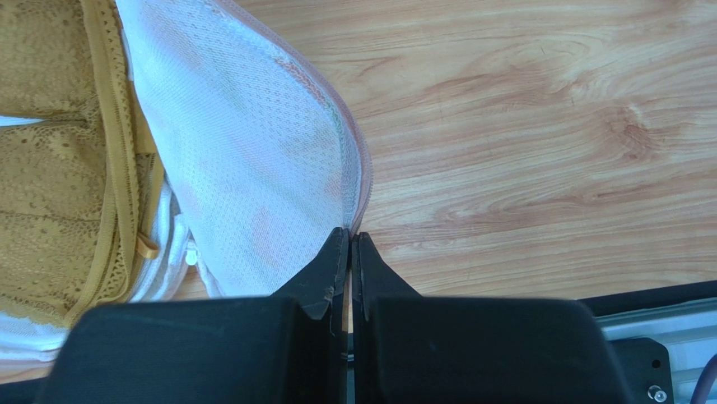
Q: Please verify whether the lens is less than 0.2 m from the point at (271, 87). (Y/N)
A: Y
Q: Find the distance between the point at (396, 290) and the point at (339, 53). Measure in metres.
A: 0.200 m
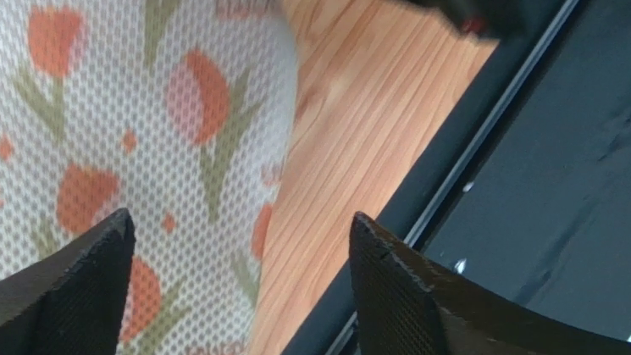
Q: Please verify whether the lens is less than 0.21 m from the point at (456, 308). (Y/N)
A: Y
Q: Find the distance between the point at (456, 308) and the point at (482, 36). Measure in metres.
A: 0.095 m
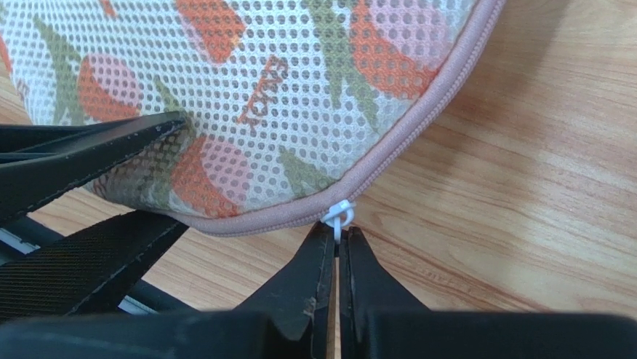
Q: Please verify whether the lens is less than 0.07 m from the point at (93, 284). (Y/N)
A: N
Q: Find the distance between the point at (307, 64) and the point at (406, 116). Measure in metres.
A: 0.028 m
